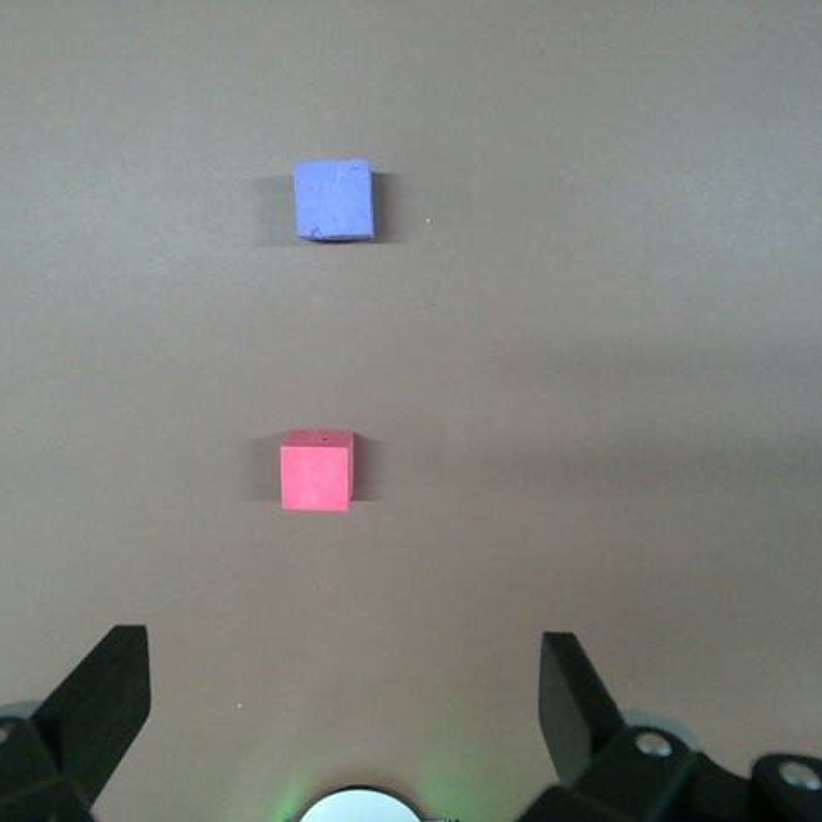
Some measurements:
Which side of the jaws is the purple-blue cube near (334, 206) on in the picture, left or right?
left
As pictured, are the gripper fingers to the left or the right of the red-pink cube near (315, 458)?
right
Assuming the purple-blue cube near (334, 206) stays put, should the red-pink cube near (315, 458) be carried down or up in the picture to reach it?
up
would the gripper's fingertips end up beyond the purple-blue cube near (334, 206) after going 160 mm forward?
No.
